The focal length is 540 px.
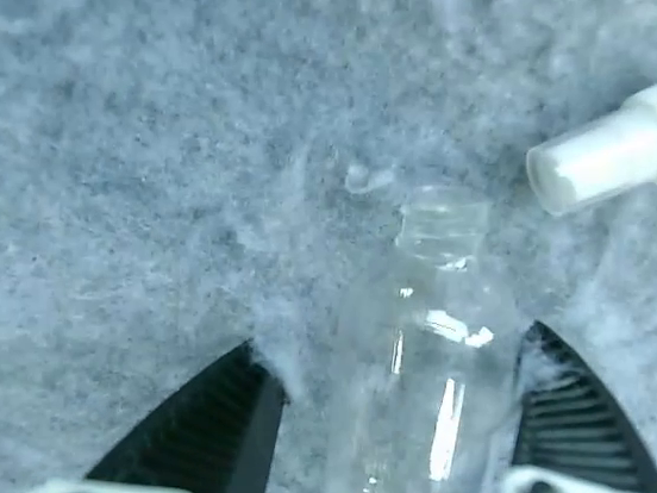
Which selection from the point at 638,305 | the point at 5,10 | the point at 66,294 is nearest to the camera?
the point at 5,10

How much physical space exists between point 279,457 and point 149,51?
0.116 metres

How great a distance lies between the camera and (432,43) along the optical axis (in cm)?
12.8

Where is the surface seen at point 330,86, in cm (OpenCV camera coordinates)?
(0.0, -3.8, 12.8)

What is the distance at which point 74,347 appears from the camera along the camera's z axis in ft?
0.454

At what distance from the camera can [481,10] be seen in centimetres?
12.7

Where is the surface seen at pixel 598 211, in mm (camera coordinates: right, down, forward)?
(73, -9, 149)

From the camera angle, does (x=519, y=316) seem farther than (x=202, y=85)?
Yes

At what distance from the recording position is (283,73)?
4.92 inches

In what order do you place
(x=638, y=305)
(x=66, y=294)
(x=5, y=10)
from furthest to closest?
(x=638, y=305), (x=66, y=294), (x=5, y=10)

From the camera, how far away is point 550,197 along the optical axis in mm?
142

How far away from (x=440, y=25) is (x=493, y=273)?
6.5 cm

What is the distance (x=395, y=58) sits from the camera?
12.8 cm

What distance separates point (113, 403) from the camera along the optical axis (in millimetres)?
145

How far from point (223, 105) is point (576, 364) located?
0.306 feet

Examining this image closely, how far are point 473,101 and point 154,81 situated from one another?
7.6cm

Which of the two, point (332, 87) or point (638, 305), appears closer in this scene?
point (332, 87)

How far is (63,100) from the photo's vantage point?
12.0 centimetres

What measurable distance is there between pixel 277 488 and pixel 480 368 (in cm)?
7.1

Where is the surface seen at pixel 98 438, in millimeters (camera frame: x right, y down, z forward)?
(-64, 54, 148)

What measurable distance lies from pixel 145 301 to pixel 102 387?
2.8 centimetres

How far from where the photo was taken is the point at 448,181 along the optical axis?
0.140m

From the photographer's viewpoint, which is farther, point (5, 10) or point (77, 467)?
point (77, 467)
